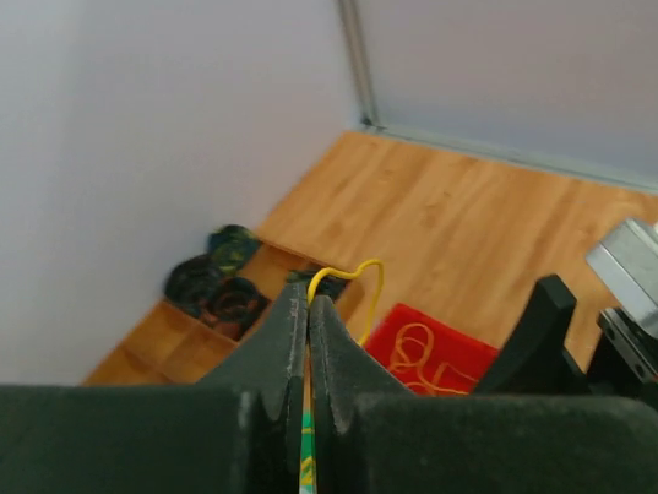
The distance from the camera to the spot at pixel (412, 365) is 65.4 centimeters.
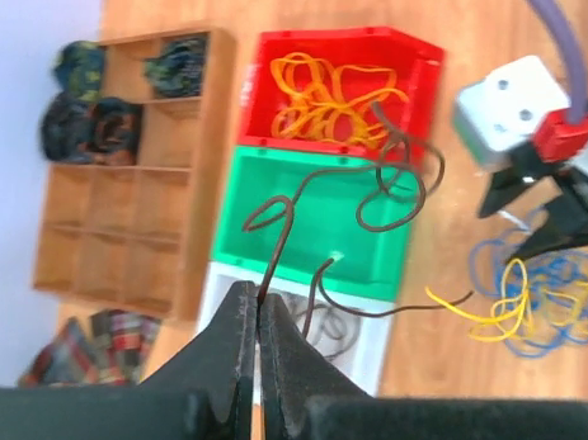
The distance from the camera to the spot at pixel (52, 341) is 75.7 centimeters.
